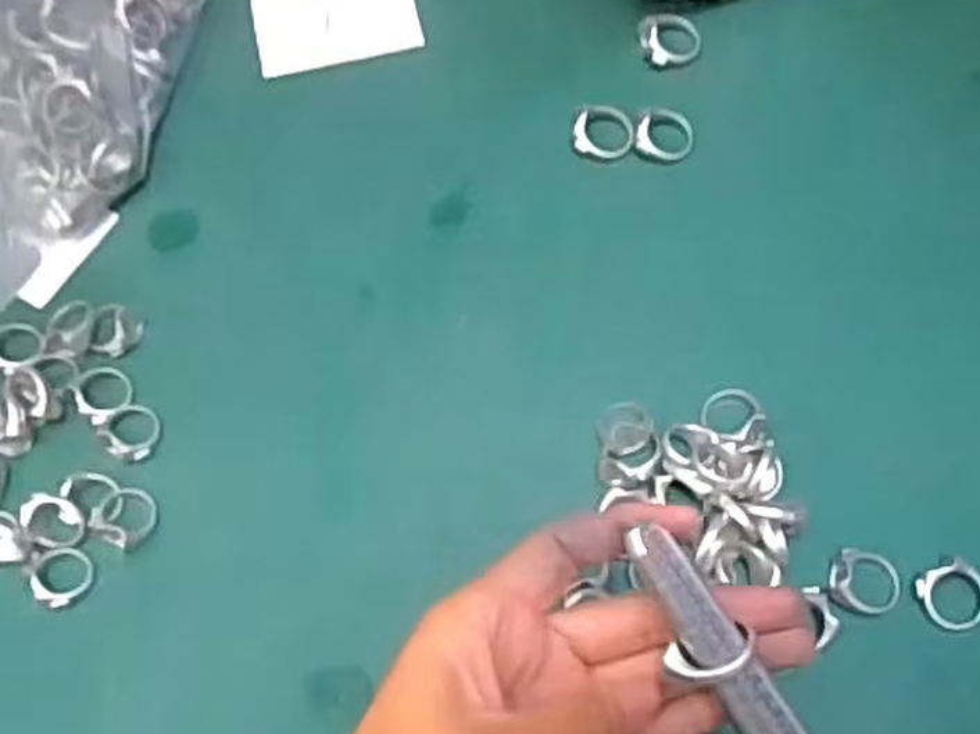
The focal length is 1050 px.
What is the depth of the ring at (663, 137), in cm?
46.2
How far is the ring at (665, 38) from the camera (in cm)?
48.0
